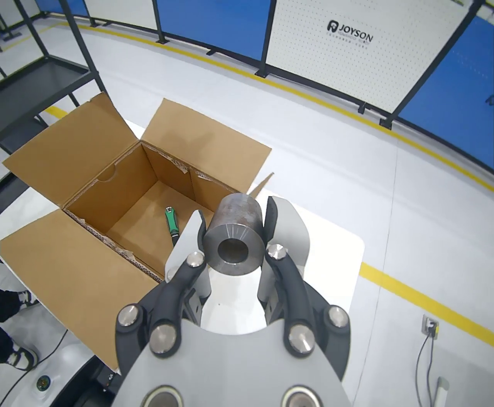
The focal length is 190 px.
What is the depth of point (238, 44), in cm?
201.4
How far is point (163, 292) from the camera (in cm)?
7.4
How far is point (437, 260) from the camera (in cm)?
121.5
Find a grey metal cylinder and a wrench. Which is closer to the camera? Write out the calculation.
Grey metal cylinder: pixel (234, 236), depth ≈ 10.6 cm
Wrench: pixel (171, 222), depth ≈ 50.6 cm
Depths: 10.6 < 50.6
Closer: grey metal cylinder
